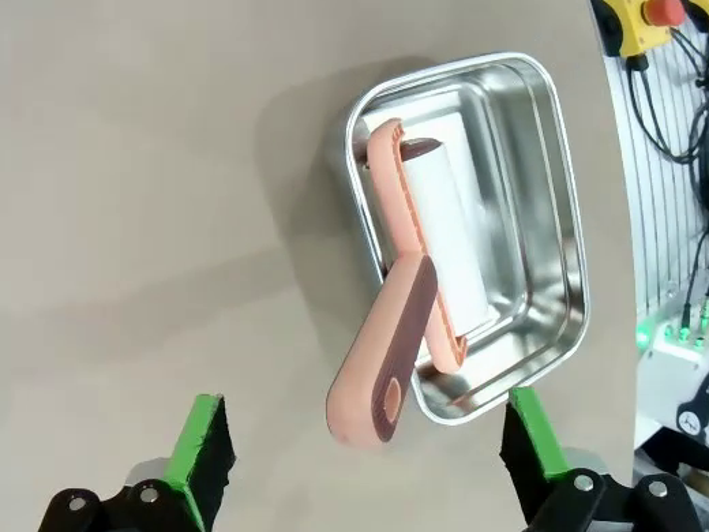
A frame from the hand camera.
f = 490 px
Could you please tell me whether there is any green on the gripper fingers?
Yes, there is.

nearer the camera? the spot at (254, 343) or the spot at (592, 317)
Going with the spot at (254, 343).

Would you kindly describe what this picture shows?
A peach-coloured tool with a handle lies across a rectangular metal tray on a beige surface, with two black and green gripper fingers at the bottom and some cables and a yellow box with a red button at the right.

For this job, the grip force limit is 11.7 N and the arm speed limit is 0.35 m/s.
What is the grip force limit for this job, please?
11.7 N

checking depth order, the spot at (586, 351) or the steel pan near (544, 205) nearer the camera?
The steel pan near (544, 205), by the look of it.

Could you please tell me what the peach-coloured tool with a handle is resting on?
The peach-coloured tool is resting on a shiny metal tray.

